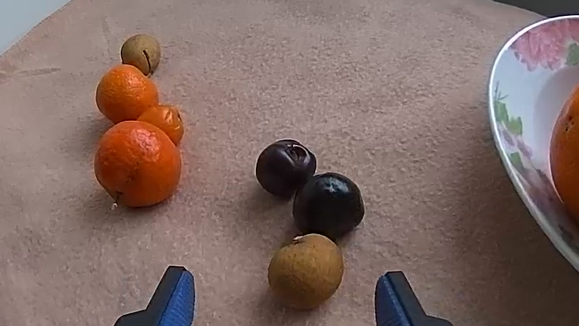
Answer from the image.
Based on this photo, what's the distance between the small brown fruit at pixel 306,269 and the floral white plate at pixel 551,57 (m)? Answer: ~0.161 m
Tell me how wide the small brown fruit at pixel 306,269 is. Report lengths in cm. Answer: ~2.7 cm
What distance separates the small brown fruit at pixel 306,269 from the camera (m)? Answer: ~0.138 m
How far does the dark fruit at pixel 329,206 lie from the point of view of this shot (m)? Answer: ~0.154 m
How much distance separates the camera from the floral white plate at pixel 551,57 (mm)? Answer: ~177 mm
